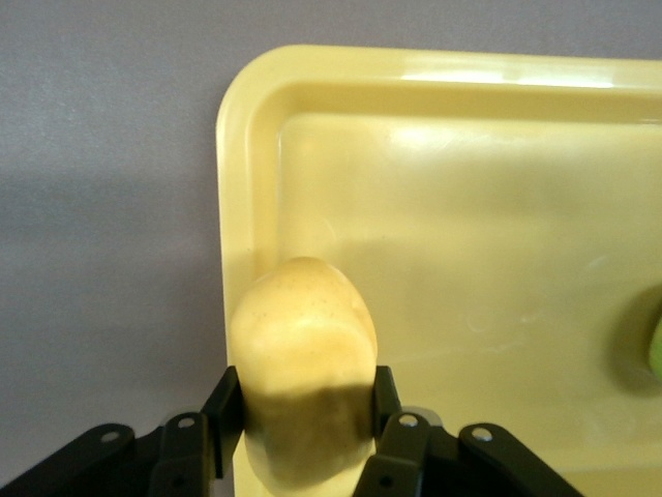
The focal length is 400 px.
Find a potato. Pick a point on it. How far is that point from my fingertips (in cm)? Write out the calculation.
Where the fingertips would meet: at (309, 404), depth ~ 16.4 cm
Potato: at (302, 328), depth ~ 12.7 cm
Ahead = object depth - fingertip depth = 12.7 - 16.4 = -3.7 cm
Right of the fingertips ~ 0.0 cm
Down from the fingertips ~ -3.8 cm
Straight-line distance = sqrt(ahead**2 + right**2 + down**2) = sqrt((-3.7)**2 + 0.0**2 + (-3.8)**2) = 5.3 cm
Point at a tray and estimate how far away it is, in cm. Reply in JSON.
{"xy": [481, 191], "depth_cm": 21.4}
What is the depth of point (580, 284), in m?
0.230
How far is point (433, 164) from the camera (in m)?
0.208
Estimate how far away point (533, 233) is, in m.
0.221
